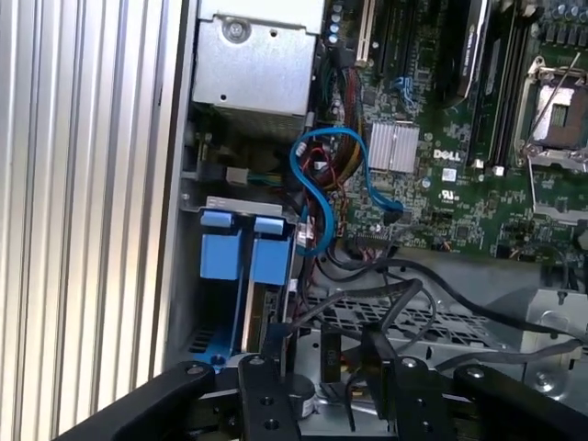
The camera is 362 millimetres above the tabletop.
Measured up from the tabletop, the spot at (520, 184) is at 15 millimetres.
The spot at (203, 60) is 162 millimetres above the tabletop.
